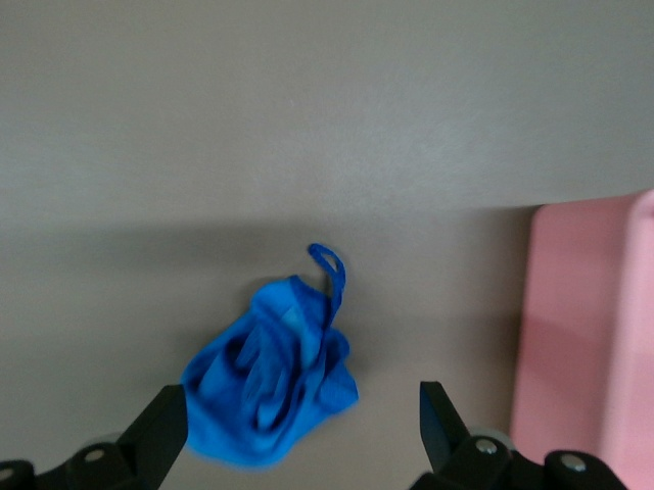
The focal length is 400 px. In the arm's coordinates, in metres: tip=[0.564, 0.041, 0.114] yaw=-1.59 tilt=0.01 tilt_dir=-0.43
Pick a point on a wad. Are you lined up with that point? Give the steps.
Wad: pixel (268, 383)
Where the gripper would land: (309, 333)
Offset right in the picture ~ -0.024 m
Offset up in the picture ~ -0.028 m
Picture right, in the arm's axes = (cos(yaw), sin(yaw)) = (cos(-1.59), sin(-1.59)) = (-0.019, -1.000)
Picture up, in the arm's axes = (-sin(yaw), cos(yaw)) = (1.000, -0.019)
Move = offset right * picture right + offset up * picture up = -0.024 * (-0.019, -1.000) + (-0.028) * (1.000, -0.019) = (-0.028, 0.025) m
Target = tip + move = (0.564, 0.041) + (-0.028, 0.025) = (0.536, 0.066) m
Distance to move = sqrt((-0.028)**2 + 0.025**2) = 0.038 m
Lined up (within 0.02 m)? 0.038 >= 0.02, so no
